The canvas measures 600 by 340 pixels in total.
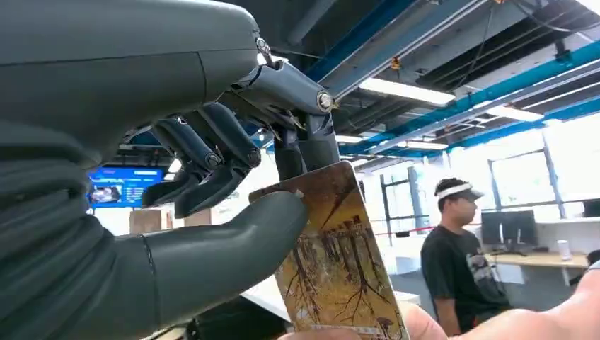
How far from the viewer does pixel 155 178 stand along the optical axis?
5864 mm
